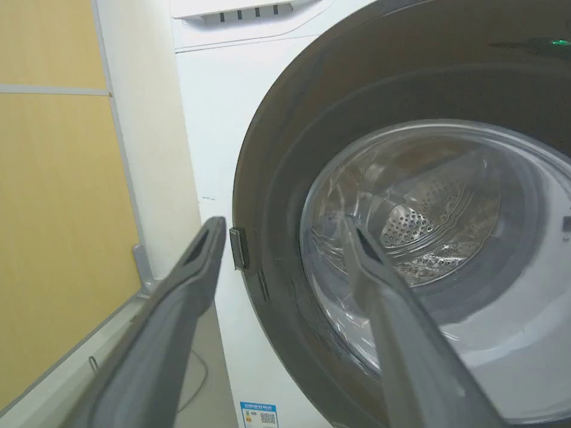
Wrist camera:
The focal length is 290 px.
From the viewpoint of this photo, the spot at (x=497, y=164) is 0.37 meters away.
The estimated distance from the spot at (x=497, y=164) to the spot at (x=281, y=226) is 0.29 meters.
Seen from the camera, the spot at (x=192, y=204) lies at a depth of 1.03 meters.
